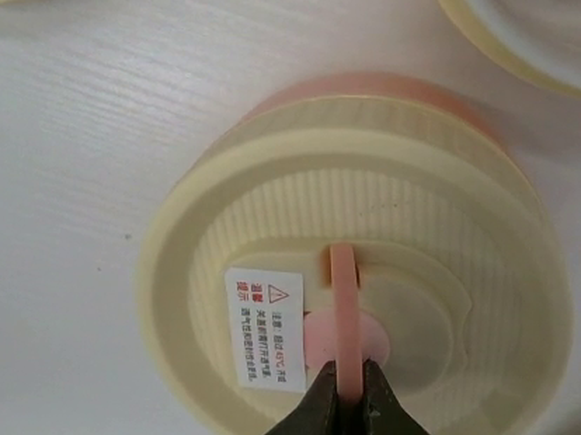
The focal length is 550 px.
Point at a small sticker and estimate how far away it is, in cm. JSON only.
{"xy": [263, 298], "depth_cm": 14.0}
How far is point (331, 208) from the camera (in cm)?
12.8
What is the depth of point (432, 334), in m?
0.141
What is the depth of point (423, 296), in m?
0.136
